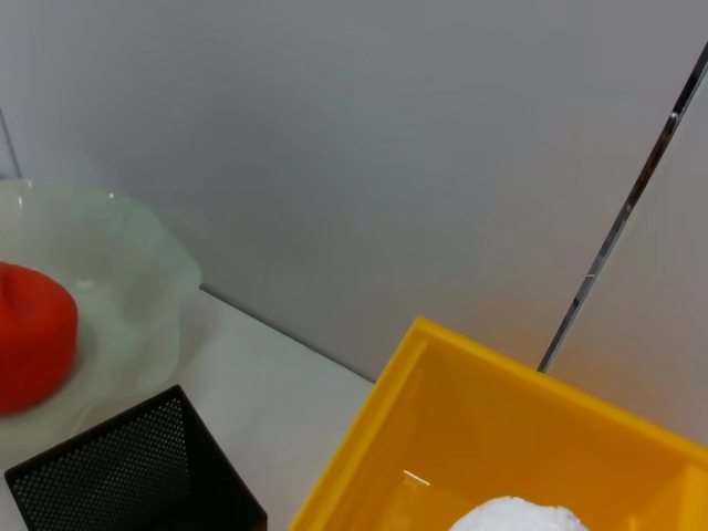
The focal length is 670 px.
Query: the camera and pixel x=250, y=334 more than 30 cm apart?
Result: yes
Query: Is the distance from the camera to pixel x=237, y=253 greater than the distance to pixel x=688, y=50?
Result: yes
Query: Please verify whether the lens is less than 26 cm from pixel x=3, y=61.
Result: no
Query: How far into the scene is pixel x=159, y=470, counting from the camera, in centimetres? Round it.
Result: around 31 cm
